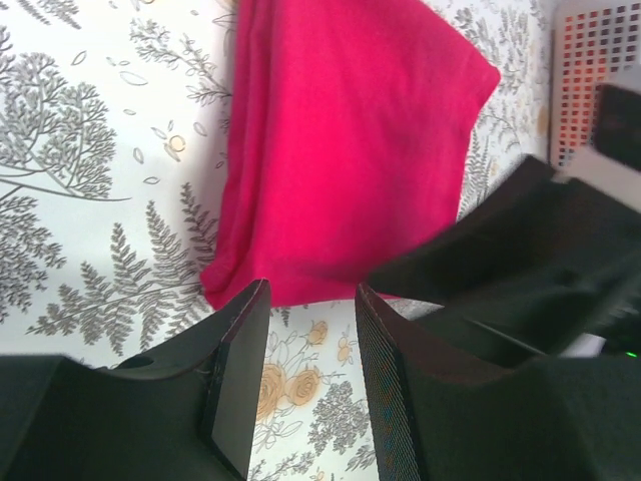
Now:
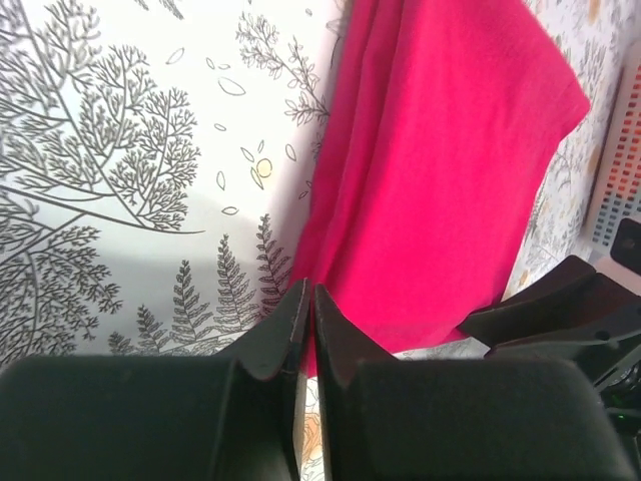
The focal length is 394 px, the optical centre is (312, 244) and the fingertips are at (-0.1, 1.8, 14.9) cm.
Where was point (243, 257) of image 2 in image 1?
[171, 219]
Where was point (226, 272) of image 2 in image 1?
[158, 232]
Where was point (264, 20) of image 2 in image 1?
[154, 23]
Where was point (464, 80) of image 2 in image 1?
[354, 51]
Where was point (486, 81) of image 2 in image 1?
[378, 51]
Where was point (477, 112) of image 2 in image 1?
[376, 79]
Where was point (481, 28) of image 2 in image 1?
[361, 6]
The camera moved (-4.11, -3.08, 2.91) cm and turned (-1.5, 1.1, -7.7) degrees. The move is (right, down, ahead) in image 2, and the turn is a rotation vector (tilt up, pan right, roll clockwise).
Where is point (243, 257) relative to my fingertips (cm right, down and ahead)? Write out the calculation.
Match in image 1: (171, 219)
Lens distortion: small
Without the rotation = (171, 219) rotated by (1.5, -1.1, 7.7) degrees = (167, 189)
Shift in x = 167 - 243 = -76 px
Pixels from centre = 167 - 312 = -145 px
Depth = (focal length * move right - pixels from centre * move ahead) / shift = (394 * (-4.11) - (-145) * 2.91) / (-76) = (-1619.34 - (-421.95)) / (-76) = -1197.39 / (-76) = 15.8 cm
Right of the camera = (x - centre x) * depth / focal length = (243 - 312) * 15.8 / 394 = -2.8 cm
Down from the camera = (y - centre y) * depth / focal length = (257 - 244) * 15.8 / 394 = 0.5 cm
Offset = (right, down, depth) - fingertips = (-2.8, 0.5, 15.8) - (-0.1, 1.8, 14.9) = (-2.7, -1.3, 0.9) cm
Would closing now pinch that exact spot? no
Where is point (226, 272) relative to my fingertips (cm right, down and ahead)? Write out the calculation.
Match in image 1: (158, 232)
Lens distortion: small
Without the rotation = (158, 232) rotated by (1.5, -1.1, 7.7) degrees = (153, 200)
Shift in x = 153 - 226 = -73 px
Pixels from centre = 153 - 312 = -159 px
Depth = (focal length * move right - pixels from centre * move ahead) / shift = (394 * (-4.11) - (-159) * 2.91) / (-73) = (-1619.34 - (-462.69)) / (-73) = -1156.65 / (-73) = 15.8 cm
Right of the camera = (x - centre x) * depth / focal length = (226 - 312) * 15.8 / 394 = -3.4 cm
Down from the camera = (y - centre y) * depth / focal length = (272 - 244) * 15.8 / 394 = 1.1 cm
Offset = (right, down, depth) - fingertips = (-3.4, 1.1, 15.8) - (-0.1, 1.8, 14.9) = (-3.3, -0.7, 0.9) cm
Would closing now pinch that exact spot? maybe
